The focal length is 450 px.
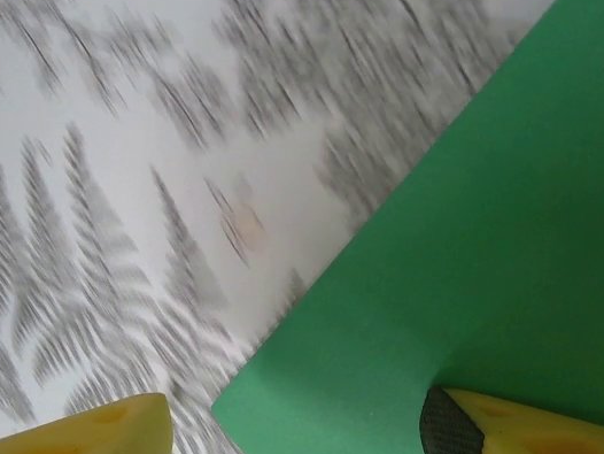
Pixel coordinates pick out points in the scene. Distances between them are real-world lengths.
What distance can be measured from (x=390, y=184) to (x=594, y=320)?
0.04 metres

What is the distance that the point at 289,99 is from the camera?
91mm

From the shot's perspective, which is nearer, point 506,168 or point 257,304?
point 506,168

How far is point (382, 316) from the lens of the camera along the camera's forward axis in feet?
0.30

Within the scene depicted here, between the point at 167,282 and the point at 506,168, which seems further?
the point at 167,282

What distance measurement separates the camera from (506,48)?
7.3cm

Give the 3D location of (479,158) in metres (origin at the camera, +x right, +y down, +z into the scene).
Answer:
(0.030, -0.012, 0.077)

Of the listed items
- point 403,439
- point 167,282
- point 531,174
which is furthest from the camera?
point 167,282

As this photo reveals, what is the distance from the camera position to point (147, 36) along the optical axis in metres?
0.10

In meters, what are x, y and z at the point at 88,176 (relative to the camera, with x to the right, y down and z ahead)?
(-0.057, -0.014, 0.120)

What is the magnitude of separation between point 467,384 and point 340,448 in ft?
0.12

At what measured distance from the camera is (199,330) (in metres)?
0.12

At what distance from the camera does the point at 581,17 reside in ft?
0.22

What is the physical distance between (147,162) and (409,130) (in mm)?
64

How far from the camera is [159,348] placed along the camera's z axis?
0.12 m

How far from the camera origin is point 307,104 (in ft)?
0.29

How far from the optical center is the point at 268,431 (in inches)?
4.39

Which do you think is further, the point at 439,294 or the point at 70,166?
the point at 70,166

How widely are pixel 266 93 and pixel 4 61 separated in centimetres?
8.4

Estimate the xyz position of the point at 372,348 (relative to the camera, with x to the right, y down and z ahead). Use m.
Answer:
(0.015, 0.026, 0.094)

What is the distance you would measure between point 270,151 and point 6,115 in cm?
8.7

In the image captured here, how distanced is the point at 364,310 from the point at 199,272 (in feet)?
0.14

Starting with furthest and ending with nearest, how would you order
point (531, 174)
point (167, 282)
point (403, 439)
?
point (167, 282) → point (403, 439) → point (531, 174)
